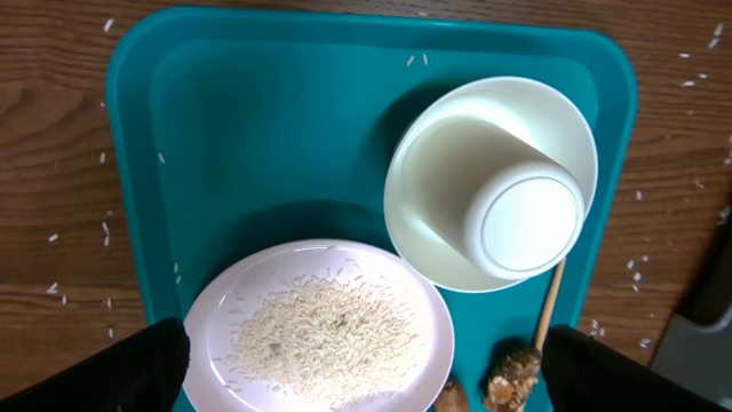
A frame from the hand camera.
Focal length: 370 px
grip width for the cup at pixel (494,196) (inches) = 2.4
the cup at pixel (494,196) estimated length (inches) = 3.6
